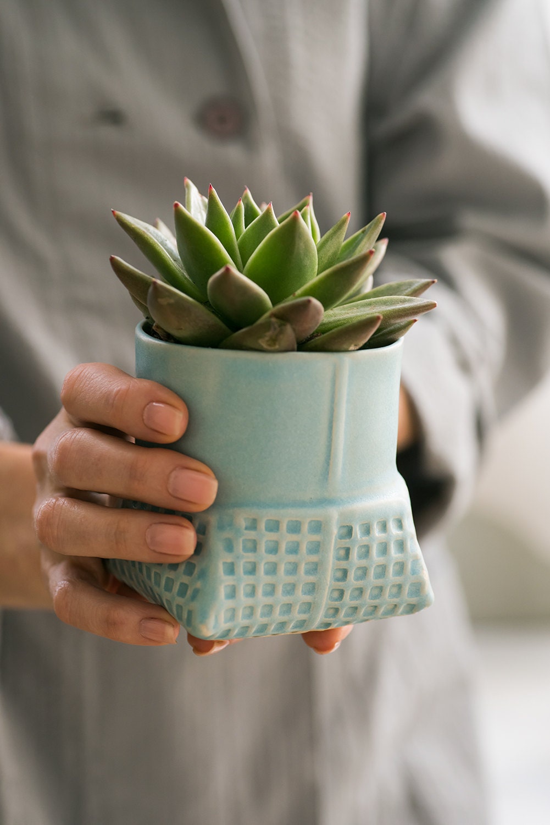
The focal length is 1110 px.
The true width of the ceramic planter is 8 cm.
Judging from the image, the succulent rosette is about 10 cm long.
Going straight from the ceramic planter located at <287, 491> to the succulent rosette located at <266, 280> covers 6 cm.
